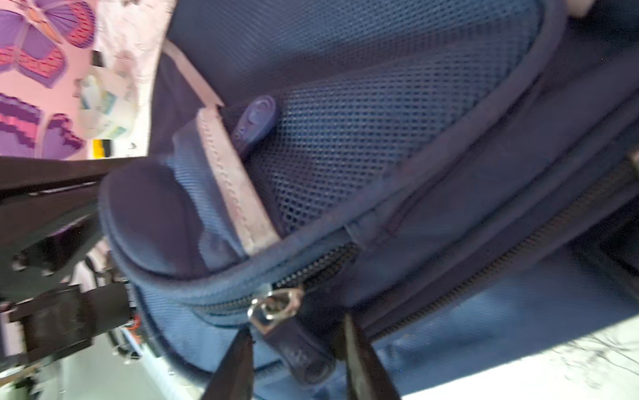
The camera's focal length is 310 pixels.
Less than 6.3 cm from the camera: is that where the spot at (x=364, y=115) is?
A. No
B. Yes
A.

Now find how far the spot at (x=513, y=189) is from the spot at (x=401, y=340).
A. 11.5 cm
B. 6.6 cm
B.

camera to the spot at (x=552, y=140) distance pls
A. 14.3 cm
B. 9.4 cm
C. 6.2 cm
B.

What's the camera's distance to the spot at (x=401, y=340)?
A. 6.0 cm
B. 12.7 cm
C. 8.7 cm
B.

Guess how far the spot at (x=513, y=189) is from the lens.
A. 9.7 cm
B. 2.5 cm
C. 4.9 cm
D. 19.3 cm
A.

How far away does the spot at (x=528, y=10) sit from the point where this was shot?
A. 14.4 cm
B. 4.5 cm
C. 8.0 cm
C.

